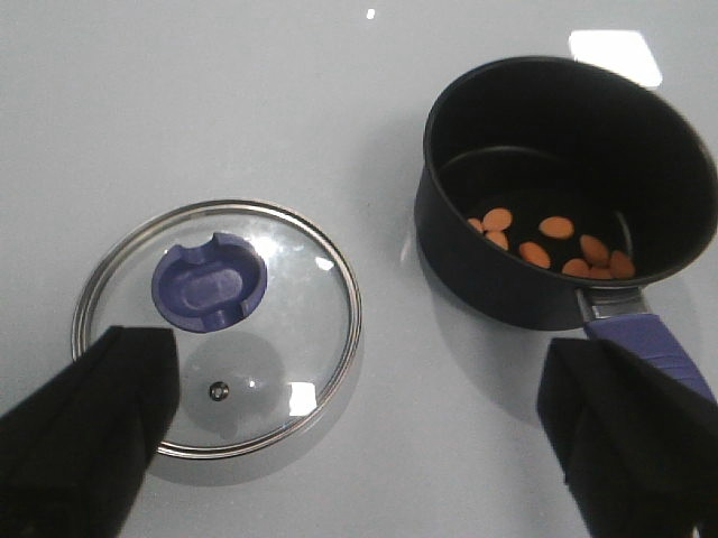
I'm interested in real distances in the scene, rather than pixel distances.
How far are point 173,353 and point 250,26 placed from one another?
17.32 inches

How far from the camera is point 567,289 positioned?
0.283 m

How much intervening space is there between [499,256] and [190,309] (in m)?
0.165

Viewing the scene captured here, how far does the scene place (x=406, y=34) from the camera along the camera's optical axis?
490 mm

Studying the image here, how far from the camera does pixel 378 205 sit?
15.60 inches

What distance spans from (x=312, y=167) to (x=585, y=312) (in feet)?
0.714

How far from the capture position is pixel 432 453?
314mm

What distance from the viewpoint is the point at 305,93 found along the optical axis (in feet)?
1.467

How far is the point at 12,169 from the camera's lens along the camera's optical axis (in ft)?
1.289

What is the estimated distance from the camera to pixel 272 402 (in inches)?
12.72

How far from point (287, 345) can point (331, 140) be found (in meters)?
0.167

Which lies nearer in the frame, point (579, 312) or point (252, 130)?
point (579, 312)

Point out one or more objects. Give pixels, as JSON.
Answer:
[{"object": "glass lid", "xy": [219, 326]}]

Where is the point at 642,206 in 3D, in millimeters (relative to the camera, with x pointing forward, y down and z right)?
(367, -25, 187)

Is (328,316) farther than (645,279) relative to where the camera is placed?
Yes

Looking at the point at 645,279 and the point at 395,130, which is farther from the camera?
the point at 395,130

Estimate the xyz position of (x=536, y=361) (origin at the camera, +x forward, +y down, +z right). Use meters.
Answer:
(0.344, 0.073, 0.110)

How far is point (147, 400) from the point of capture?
3.58 inches
